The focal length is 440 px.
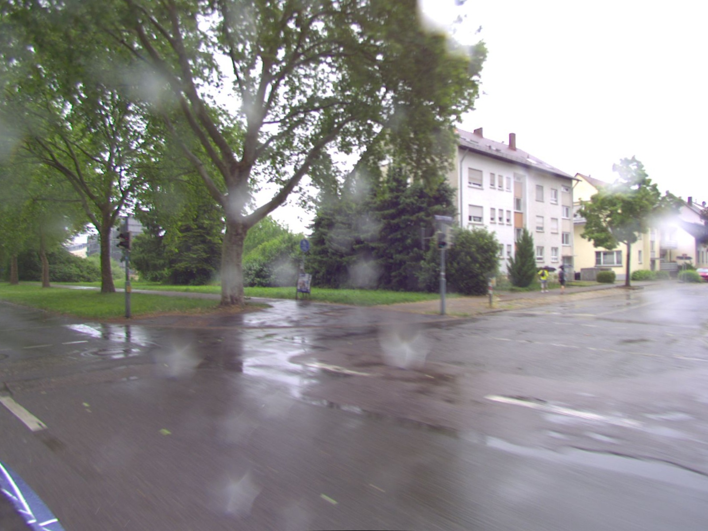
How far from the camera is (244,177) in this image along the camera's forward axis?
15.8 metres

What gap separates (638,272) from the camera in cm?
4687

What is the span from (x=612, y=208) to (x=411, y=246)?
57.8 ft

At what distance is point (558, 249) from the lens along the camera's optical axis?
4264 cm

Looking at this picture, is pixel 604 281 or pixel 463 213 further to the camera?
pixel 604 281

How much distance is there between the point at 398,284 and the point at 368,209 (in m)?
6.66

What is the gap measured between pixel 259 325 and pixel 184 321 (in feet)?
9.53

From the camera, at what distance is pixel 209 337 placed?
51.8 ft

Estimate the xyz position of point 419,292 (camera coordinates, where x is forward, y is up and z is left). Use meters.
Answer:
(27.77, -1.64, -4.13)

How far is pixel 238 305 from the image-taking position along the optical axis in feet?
54.0

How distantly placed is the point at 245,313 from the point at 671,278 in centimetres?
5303

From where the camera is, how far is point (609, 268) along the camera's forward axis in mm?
41911

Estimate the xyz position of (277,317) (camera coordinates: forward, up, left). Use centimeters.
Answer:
(1513, -170, 261)

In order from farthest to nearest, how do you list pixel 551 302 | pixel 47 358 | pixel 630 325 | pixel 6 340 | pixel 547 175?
pixel 547 175, pixel 551 302, pixel 630 325, pixel 6 340, pixel 47 358

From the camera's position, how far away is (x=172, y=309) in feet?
55.8

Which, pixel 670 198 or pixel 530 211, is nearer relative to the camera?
pixel 670 198

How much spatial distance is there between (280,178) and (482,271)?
12.2 m

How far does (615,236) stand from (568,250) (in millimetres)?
10723

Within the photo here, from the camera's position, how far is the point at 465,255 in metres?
24.1

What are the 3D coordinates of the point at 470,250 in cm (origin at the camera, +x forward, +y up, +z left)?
(2395, 82, -637)

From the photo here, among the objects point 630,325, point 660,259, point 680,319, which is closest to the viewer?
point 630,325

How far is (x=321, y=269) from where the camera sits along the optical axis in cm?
3397
